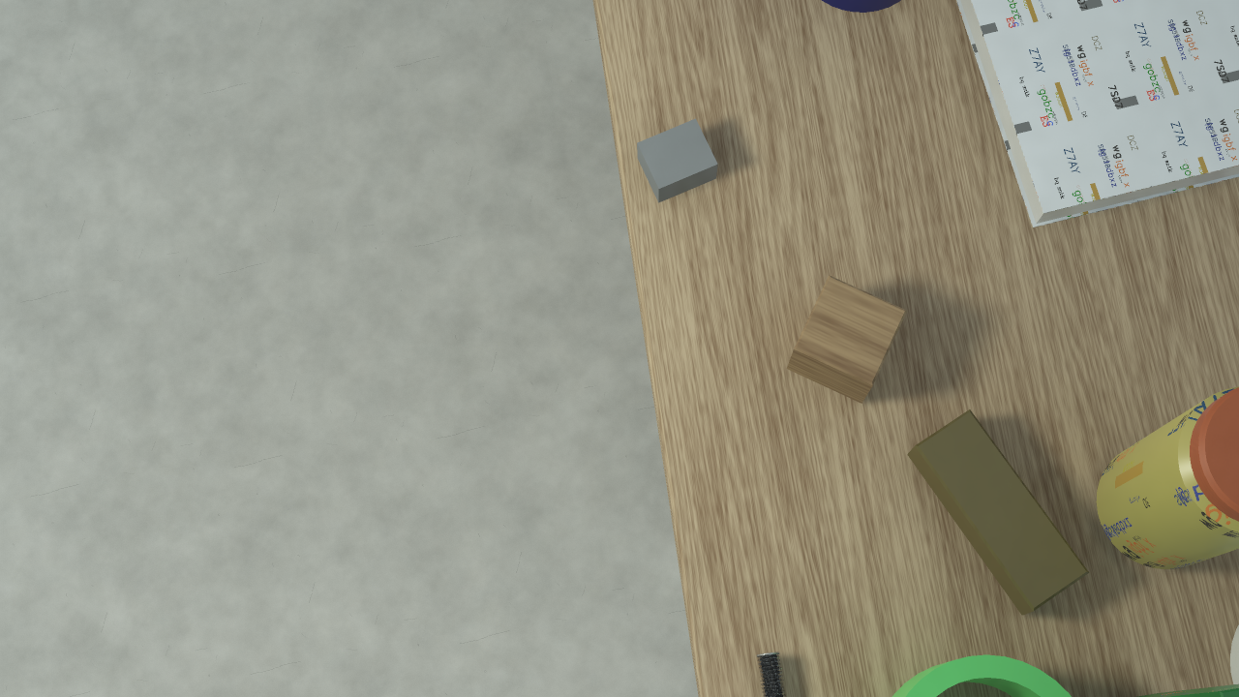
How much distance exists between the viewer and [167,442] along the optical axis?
171.2 centimetres

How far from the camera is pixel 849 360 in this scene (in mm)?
765

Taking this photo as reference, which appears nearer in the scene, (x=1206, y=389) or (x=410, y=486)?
(x=1206, y=389)

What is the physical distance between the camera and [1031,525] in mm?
760

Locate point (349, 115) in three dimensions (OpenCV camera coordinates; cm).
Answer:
(-31.6, -27.3, 180.7)

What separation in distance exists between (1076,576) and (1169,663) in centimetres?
6.9

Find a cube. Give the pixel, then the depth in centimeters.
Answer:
(846, 339), 76.8 centimeters

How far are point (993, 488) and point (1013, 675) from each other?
0.310 ft

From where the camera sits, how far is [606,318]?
68.49 inches

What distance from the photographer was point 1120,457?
766 millimetres

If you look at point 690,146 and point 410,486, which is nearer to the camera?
point 690,146

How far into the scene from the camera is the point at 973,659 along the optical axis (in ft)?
2.370

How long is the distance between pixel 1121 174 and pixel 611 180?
101.6 cm

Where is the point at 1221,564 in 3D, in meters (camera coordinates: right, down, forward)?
(0.304, 0.109, 0.779)

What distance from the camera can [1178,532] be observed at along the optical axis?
69.7 centimetres

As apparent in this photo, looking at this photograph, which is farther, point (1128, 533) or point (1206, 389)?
point (1206, 389)

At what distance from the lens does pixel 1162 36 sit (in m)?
0.827

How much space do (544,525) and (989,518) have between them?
37.95 inches
